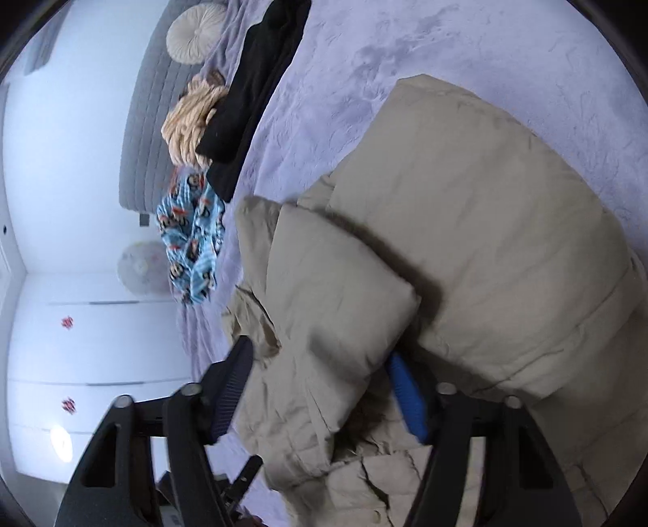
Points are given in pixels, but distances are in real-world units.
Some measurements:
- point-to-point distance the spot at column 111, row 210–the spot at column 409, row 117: 2.16 m
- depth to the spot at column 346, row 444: 0.17 m
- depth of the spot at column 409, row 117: 0.11 m
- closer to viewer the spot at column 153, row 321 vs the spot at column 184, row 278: The spot at column 184, row 278
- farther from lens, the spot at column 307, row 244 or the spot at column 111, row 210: The spot at column 111, row 210
